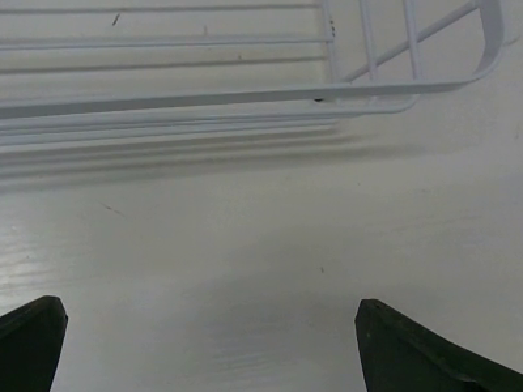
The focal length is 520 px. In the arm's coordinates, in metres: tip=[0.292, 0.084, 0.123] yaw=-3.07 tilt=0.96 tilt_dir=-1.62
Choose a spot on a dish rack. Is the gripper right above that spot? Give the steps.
Dish rack: at (126, 102)
Going straight down, the gripper lands at: (181, 299)
Gap right in the image: about -0.024 m
Gap up in the image: about 0.060 m
Image right, in the arm's axes = (cos(yaw), sin(yaw)) = (cos(-3.07), sin(-3.07)) = (-0.997, -0.072)
Image up, in the arm's axes = (-sin(yaw), cos(yaw)) = (0.072, -0.997)
Move = gap right * image right + gap up * image up = -0.024 * (-0.997, -0.072) + 0.060 * (0.072, -0.997) = (0.028, -0.058) m
Goal = tip + move = (0.292, 0.084) + (0.028, -0.058) = (0.320, 0.026) m
Length of the move = sqrt(0.028^2 + (-0.058)^2) = 0.064 m
Lined up (within 0.02 m)? 0.064 >= 0.02, so no
